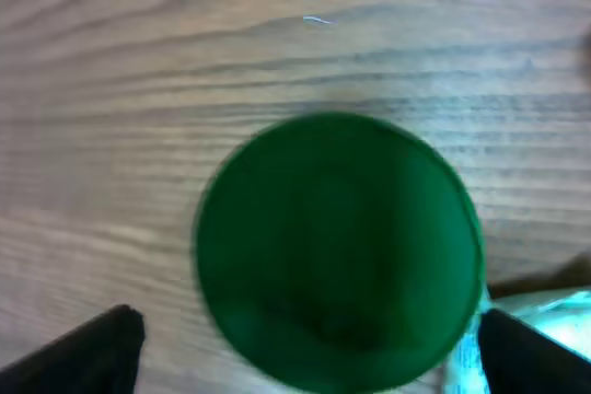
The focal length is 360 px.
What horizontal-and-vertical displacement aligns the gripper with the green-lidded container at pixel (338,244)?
right 0.5 cm, then up 2.9 cm

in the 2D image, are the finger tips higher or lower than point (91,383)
higher

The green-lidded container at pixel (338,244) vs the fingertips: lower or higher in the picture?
higher

